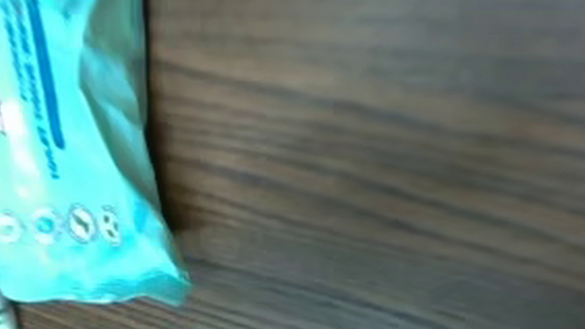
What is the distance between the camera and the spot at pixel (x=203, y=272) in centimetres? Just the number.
23.7
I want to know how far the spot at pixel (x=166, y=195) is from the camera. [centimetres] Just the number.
23.6
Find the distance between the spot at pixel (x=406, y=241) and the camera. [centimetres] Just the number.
21.7
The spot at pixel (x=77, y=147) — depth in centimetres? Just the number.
21.3
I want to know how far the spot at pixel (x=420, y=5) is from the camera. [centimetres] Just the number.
20.4
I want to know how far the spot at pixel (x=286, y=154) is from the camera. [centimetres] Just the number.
22.2
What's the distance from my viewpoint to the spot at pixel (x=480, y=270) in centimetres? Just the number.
21.3
